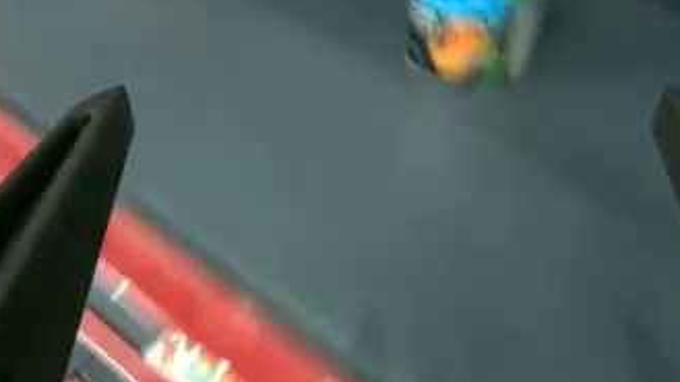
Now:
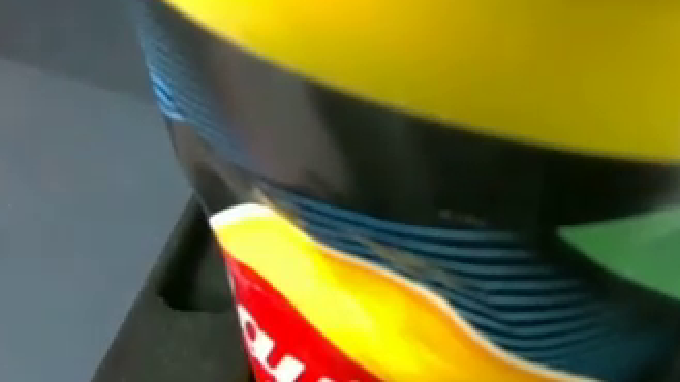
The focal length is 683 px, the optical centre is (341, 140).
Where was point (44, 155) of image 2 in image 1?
[153, 0]
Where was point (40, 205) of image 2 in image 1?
[141, 28]
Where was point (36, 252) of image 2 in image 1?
[129, 54]
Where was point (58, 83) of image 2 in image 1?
out of view
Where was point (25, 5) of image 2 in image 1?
out of view
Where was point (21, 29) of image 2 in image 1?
out of view
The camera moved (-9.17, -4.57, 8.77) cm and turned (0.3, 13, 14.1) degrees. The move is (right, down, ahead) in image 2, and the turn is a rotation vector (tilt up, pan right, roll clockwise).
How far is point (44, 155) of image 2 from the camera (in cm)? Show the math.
In image 1: (153, 0)
Lens distortion: small
With the camera's turn undone = (153, 0) rotated by (-0.3, -13, -14.1) degrees = (-59, 65)
Shift in x = -59 - 44 = -103 px
Pixels from centre = -59 - 341 = -400 px
Depth = (focal length · move right - pixels from centre · move ahead) / shift = (683 · (-9.17) - (-400) · 8.77) / (-103) = (-6263.11 - (-3508)) / (-103) = -2755.11 / (-103) = 26.7 cm
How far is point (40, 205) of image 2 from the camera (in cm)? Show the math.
In image 1: (141, 28)
Lens distortion: small
With the camera's turn undone = (141, 28) rotated by (-0.3, -13, -14.1) degrees = (-65, 98)
Shift in y = 98 - 205 = -107 px
Pixels from centre = 98 - 140 = -42 px
Depth = (focal length · move down - pixels from centre · move ahead) / shift = (683 · (-4.57) - (-42) · 8.77) / (-107) = (-3121.31 - (-368.34)) / (-107) = -2752.97 / (-107) = 25.7 cm
